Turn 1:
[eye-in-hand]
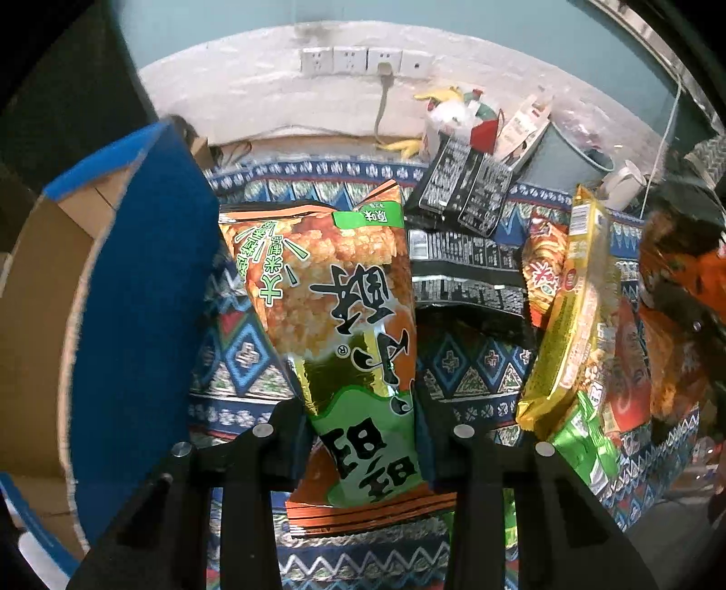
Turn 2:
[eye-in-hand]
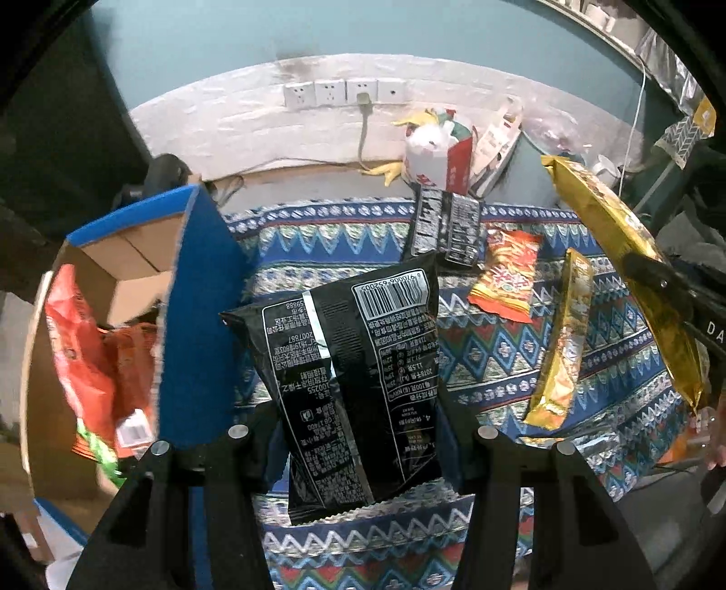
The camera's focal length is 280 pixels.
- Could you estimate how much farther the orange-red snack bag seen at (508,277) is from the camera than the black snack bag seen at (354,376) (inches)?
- 6.2 in
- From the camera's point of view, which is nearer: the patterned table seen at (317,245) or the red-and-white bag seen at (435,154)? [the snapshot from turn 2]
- the patterned table
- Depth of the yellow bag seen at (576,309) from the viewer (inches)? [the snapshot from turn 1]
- 6.5 in
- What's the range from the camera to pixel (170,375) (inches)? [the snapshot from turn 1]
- 5.7 in
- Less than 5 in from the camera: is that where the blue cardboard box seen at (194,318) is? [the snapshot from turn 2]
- no
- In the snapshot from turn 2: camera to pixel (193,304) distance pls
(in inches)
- 6.6 in
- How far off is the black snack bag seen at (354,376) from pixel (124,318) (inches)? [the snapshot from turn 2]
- 13.3 in
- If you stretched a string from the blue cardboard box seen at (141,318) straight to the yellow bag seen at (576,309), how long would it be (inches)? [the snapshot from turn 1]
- 11.3 in
